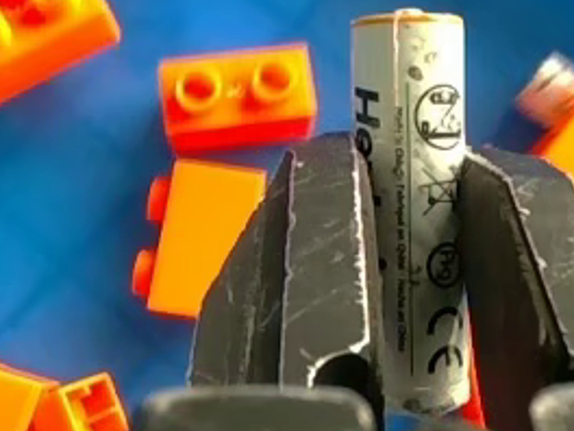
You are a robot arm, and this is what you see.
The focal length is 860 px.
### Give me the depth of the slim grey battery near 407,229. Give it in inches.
4.1in.

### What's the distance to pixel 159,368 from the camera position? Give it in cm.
18.9cm.

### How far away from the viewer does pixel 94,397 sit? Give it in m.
0.179m.

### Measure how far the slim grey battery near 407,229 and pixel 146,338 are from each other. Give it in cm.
10.1cm.

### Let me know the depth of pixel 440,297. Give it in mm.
105mm.

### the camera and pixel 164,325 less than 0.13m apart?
No.

